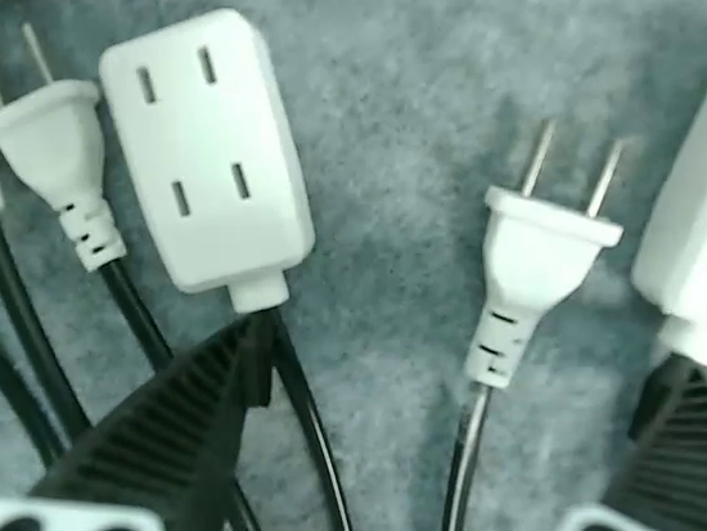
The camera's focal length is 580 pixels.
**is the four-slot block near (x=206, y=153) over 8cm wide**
nope

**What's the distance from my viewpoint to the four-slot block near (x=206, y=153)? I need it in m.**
0.106m

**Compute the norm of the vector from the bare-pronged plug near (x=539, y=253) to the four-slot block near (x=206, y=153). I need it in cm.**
6.5cm

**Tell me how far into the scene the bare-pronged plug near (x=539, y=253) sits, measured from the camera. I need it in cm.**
10.9cm

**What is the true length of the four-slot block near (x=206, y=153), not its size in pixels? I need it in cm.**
5.7cm

